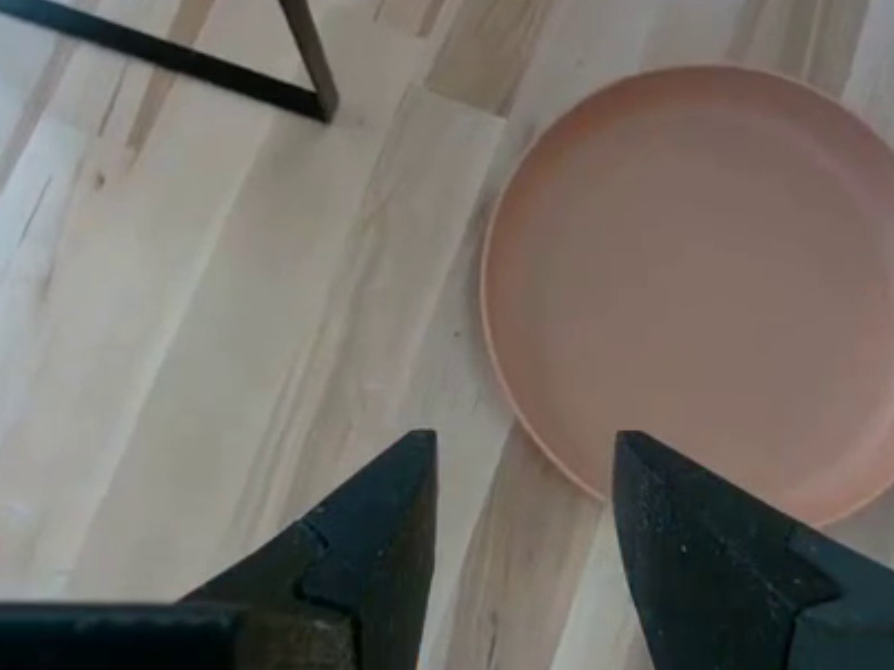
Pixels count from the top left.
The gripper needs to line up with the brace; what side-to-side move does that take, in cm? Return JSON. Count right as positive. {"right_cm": -6.5}
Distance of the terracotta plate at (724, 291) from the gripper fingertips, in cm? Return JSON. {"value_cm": 21.1}
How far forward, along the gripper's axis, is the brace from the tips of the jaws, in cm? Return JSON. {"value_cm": 15.0}
